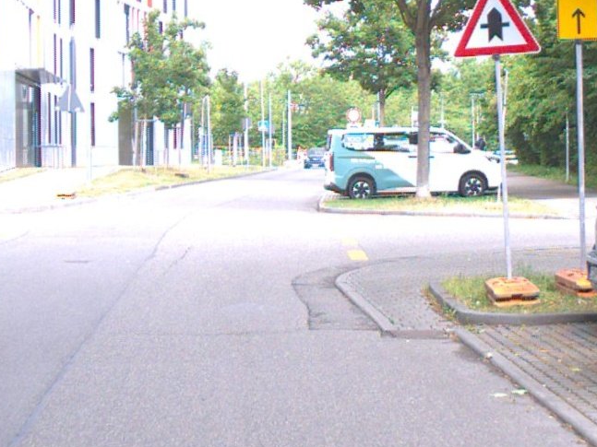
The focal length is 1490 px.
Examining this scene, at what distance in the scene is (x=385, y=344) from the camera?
11.9 meters

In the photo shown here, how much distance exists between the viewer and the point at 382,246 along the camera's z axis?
2332 centimetres

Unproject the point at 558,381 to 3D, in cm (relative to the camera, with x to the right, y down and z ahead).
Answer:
(173, 100, 1004)

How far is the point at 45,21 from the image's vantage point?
65421 millimetres

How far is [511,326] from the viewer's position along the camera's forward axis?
12.9 meters

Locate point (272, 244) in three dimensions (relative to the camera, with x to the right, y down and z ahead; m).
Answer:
(-0.43, 0.31, 24.01)

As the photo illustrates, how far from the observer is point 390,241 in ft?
80.7

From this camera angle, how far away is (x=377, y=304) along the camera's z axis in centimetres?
1487

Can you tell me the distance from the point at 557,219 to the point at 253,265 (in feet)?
36.3

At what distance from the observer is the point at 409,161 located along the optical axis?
136 feet

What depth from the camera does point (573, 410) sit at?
8.78 m

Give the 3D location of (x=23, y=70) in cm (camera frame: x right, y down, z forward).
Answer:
(-1106, -588, 5942)

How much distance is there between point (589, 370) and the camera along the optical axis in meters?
10.4
